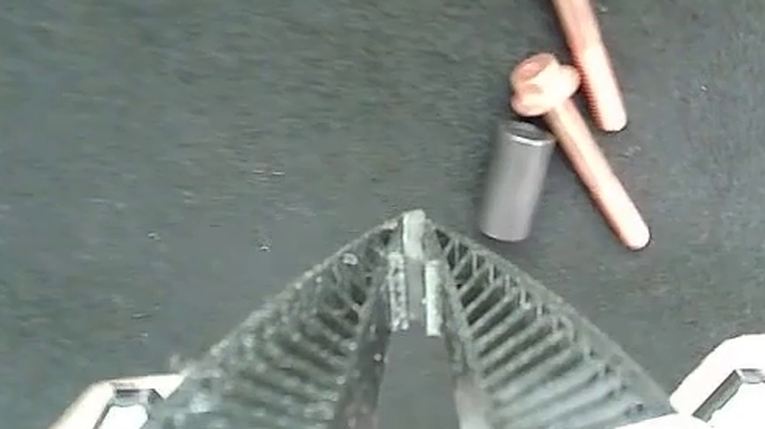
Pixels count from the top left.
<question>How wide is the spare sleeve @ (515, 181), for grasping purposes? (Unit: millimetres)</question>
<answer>18 mm</answer>
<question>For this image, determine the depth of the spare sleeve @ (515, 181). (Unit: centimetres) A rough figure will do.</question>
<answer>21 cm</answer>
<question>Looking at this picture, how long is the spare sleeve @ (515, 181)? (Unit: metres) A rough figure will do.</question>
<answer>0.04 m</answer>
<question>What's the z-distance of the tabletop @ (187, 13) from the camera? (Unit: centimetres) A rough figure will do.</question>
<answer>19 cm</answer>
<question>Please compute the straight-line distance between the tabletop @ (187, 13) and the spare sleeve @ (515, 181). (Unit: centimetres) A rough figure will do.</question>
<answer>10 cm</answer>
